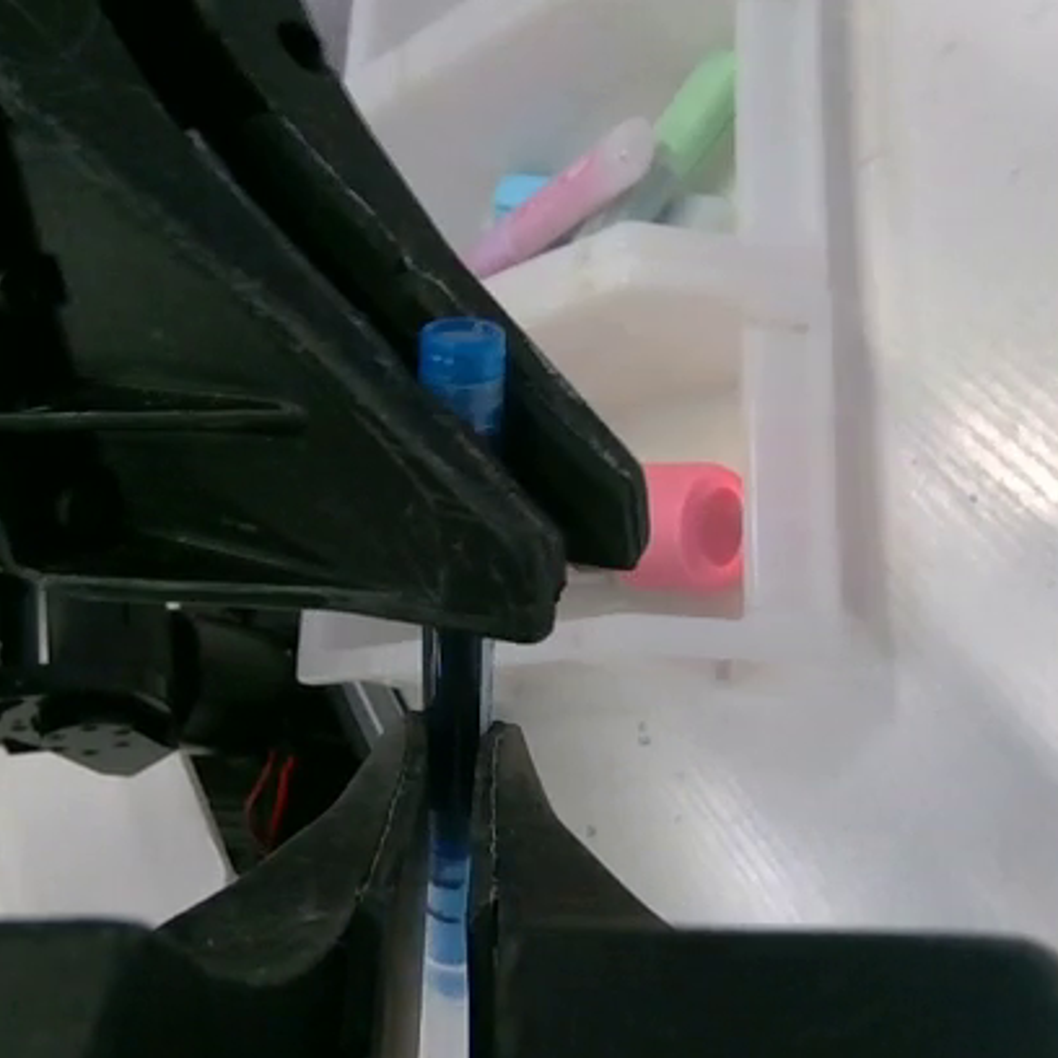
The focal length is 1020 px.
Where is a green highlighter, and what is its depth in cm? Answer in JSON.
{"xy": [696, 117], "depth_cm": 36.0}
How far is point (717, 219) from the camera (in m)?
0.372
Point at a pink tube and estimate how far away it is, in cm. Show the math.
Position in the image: (696, 499)
Edges: (681, 465), (681, 589)
Apparent size = 589 - 465 = 124 px
Physical size: about 4.0 cm
Depth = focal length * physical size / apparent size = 1020 * 4.0 / 124 = 32.9 cm
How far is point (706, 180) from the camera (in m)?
0.369
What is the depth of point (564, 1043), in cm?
3.1
